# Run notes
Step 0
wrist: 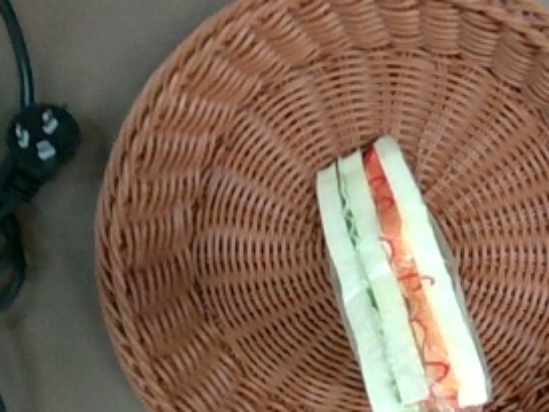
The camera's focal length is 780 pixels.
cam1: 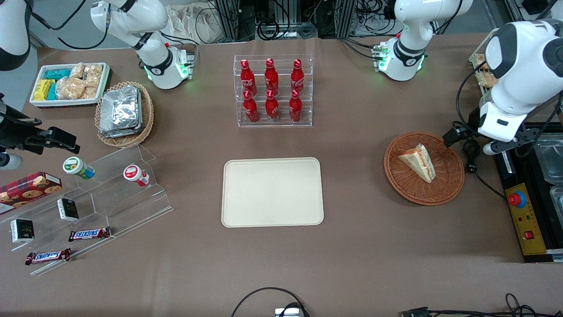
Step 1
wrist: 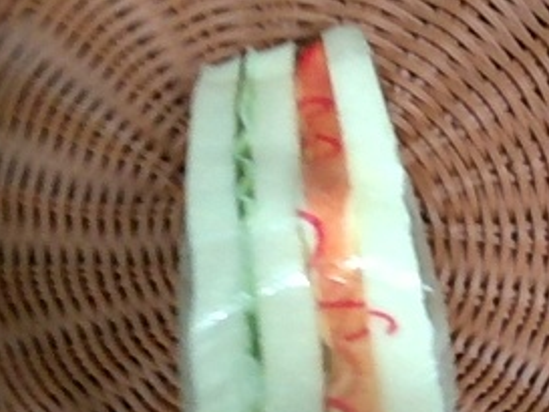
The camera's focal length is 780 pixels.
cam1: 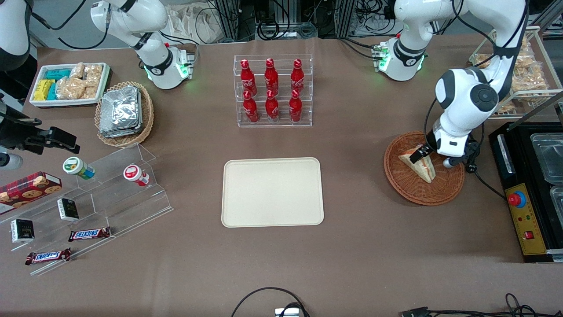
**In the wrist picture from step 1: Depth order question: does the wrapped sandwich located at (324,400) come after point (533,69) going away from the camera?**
nope

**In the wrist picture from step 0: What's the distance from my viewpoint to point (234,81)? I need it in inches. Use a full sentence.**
Point (234,81) has a depth from the camera of 16.1 inches.

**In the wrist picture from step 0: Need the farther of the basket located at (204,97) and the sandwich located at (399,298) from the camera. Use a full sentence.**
For the basket located at (204,97) versus the sandwich located at (399,298), the deeper object is the basket.

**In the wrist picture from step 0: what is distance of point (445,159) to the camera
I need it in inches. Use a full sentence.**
The depth at point (445,159) is 15.9 inches.

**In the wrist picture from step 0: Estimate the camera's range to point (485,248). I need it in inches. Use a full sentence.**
The camera sees point (485,248) at a depth of 15.9 inches.

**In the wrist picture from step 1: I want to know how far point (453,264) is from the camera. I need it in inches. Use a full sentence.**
The distance from the camera to point (453,264) is 8.9 inches.

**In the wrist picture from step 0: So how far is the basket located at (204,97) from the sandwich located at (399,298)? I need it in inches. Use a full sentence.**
Going straight from the basket located at (204,97) to the sandwich located at (399,298) covers 5.8 inches.

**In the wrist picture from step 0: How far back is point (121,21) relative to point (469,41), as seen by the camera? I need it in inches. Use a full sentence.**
The range offset of point (121,21) beyond point (469,41) is 2.6 inches.

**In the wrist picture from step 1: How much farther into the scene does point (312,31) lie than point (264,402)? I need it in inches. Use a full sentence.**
From the camera, point (312,31) is more distant than point (264,402) by 3.0 inches.

